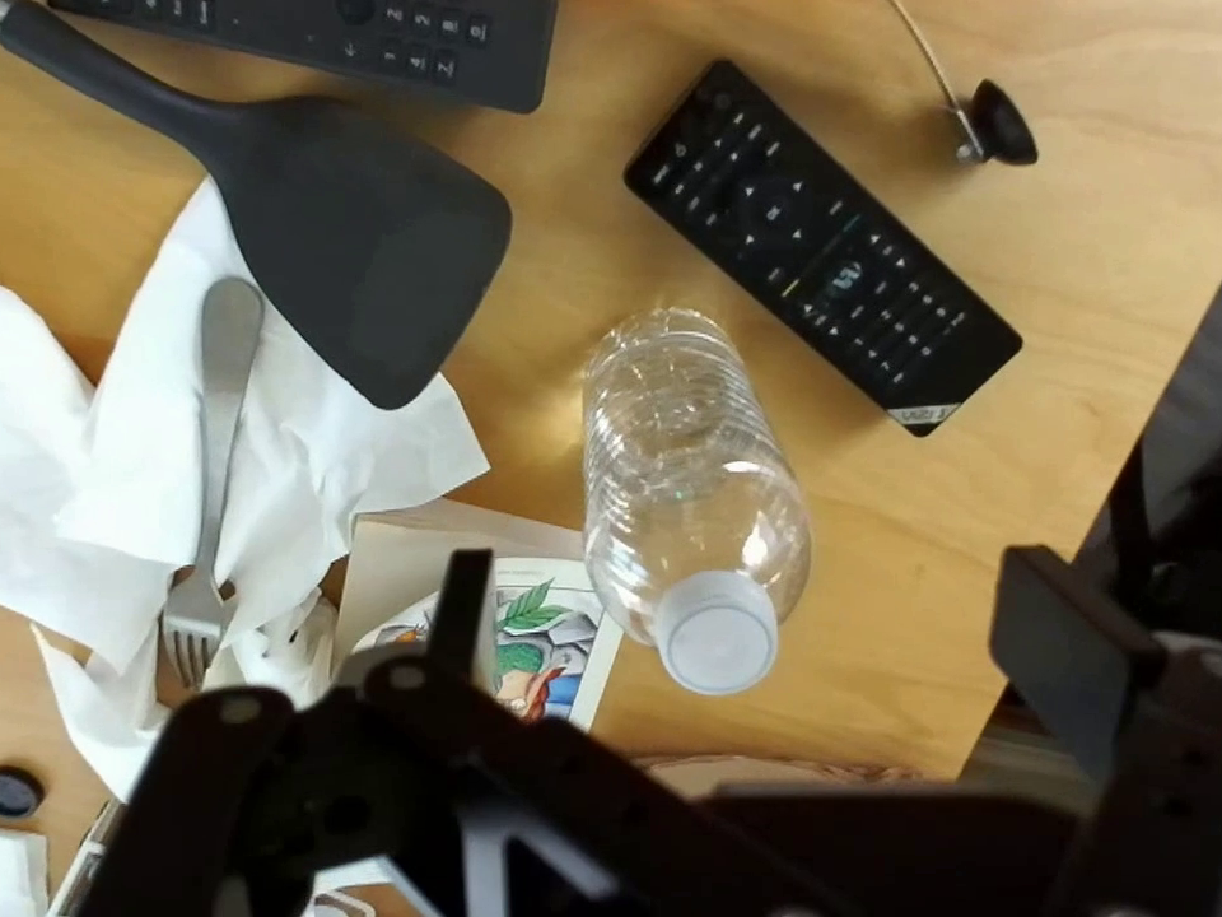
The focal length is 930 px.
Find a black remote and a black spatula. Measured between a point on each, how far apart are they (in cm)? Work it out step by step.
Black remote: at (730, 173), depth ≈ 33.1 cm
Black spatula: at (373, 227), depth ≈ 33.9 cm
Difference in the image plane ≈ 12.9 cm
Depth difference = 33.9 − 33.1 = 0.8 cm
Straight-line distance = √(difference in the image plane² + depth difference²) = √(12.9² + 0.8²) = 12.9 cm
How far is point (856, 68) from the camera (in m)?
0.34
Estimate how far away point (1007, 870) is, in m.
0.09
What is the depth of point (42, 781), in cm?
49.9
